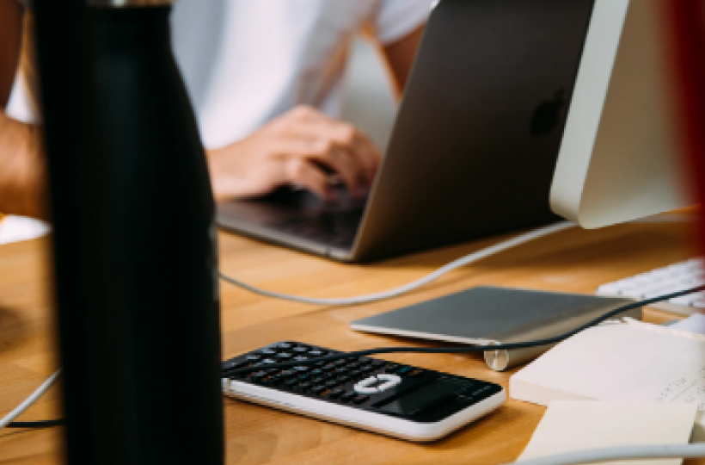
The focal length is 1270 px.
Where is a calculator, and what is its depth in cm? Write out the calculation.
Location: (362, 390)
Opposite edges: (223, 367), (499, 406)
Size in the image = sqrt((499 - 223)^2 + (406 - 367)^2) = 279 px
True size ≈ 14.5 cm
Depth = focal length * true size / size in the image = 1270 * 14.5 / 279 = 66.0 cm
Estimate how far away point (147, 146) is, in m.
0.536
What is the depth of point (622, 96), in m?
0.716
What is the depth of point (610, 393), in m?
0.663
